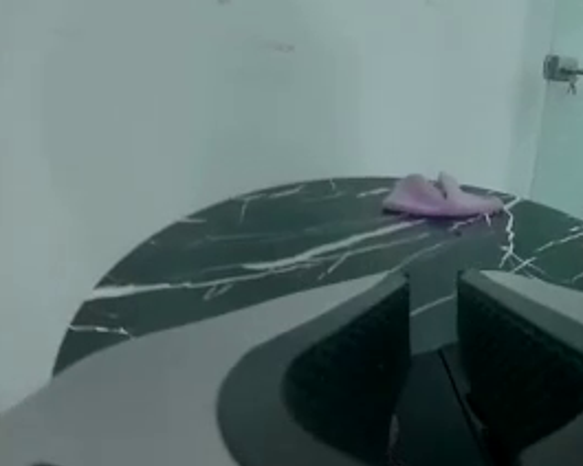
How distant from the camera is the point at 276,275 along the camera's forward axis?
0.474 meters

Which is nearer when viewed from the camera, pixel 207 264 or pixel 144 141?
pixel 207 264

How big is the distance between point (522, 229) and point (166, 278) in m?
0.554

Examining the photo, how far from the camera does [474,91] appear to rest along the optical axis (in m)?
0.787

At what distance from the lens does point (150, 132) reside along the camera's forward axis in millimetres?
628

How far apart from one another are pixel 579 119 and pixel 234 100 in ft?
4.166

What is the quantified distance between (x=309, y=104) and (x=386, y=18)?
27.0cm

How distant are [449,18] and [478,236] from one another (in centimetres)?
58.9

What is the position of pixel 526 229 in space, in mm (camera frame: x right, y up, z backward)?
(397, -19, -495)

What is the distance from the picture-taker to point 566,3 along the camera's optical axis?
678mm

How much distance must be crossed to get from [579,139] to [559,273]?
106.0 cm

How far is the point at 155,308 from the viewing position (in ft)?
1.413

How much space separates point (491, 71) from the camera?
771mm

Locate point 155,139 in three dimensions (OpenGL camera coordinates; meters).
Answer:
(-0.259, 0.156, -0.636)

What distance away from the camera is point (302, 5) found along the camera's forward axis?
57.8 cm

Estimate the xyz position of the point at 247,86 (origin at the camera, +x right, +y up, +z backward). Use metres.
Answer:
(-0.099, 0.274, -0.635)

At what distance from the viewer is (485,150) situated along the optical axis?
0.899m

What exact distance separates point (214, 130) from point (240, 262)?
288 mm

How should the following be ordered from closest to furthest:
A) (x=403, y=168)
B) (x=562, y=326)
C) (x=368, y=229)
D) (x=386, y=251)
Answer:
(x=562, y=326), (x=386, y=251), (x=368, y=229), (x=403, y=168)

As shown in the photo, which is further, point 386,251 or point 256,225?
point 256,225

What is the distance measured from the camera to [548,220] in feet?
1.658

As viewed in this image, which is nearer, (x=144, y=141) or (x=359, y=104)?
(x=144, y=141)

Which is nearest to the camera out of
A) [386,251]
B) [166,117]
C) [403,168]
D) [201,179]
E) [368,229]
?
[386,251]
